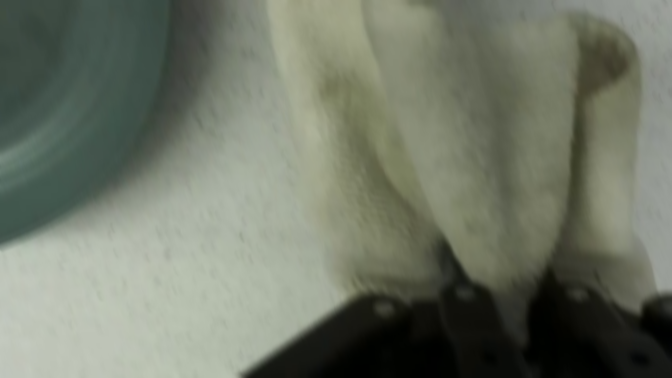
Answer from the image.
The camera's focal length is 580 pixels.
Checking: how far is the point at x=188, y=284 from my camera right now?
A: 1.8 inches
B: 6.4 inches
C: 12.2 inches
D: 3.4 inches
C
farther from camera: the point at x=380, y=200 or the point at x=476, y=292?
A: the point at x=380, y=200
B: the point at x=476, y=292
A
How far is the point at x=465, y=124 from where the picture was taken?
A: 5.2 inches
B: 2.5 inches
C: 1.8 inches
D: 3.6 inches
A
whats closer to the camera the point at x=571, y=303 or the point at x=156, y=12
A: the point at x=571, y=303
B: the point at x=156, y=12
A
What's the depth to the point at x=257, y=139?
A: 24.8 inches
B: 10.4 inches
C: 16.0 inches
B
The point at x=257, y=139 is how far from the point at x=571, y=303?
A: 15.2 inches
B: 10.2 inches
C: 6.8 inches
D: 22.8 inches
C
